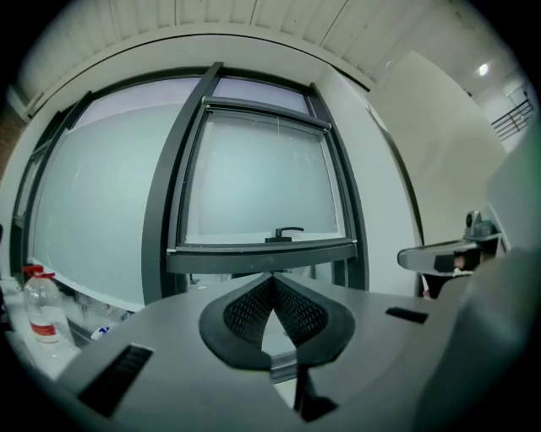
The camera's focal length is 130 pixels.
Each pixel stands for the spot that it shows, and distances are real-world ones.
Going straight from the point at (342, 132) to the point at (321, 207) covers 22.7 inches.
From the viewpoint of this photo, the point at (342, 132) is 28.4 inches away.
From the lens, the point at (174, 264) is about 14.2 inches away.
The difference in camera distance, the point at (218, 175) minus the point at (190, 160), is 3.3 inches.
From where the picture was taken, the point at (370, 119) is about 19.8 inches away.
